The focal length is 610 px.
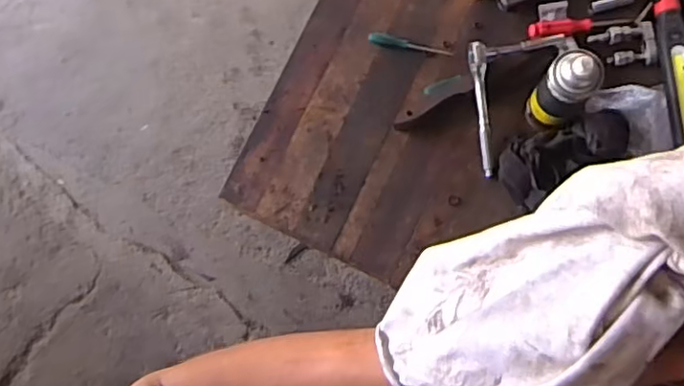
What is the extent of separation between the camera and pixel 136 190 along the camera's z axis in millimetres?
1689

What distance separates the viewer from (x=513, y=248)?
0.991 feet

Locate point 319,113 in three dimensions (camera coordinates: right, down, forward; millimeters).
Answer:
(-36, -123, 951)

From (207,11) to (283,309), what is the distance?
35.06 inches

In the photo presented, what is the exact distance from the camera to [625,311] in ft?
0.87

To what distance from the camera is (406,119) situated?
2.981 ft

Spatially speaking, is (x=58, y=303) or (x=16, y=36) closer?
(x=58, y=303)

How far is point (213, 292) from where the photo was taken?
160.7 cm

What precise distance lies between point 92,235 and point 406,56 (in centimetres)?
111.7

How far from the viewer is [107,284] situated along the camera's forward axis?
1.62 m

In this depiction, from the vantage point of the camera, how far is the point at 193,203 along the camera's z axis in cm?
168.2

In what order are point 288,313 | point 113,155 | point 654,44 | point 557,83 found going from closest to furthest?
point 557,83 < point 654,44 < point 288,313 < point 113,155

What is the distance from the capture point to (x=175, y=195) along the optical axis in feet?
5.53

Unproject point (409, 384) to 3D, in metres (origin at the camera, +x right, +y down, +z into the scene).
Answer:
(0.038, 0.108, 0.343)

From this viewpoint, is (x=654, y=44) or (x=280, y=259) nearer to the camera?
(x=654, y=44)

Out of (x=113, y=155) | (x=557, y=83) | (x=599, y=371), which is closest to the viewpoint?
(x=599, y=371)

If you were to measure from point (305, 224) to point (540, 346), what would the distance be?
0.65m

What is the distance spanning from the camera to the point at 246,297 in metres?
1.59

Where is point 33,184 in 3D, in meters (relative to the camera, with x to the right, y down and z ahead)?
(-0.872, -0.024, 1.710)

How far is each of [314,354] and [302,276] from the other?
119.0cm

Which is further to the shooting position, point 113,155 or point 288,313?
point 113,155

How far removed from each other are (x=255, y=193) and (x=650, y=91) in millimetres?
592

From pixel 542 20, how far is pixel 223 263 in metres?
1.03
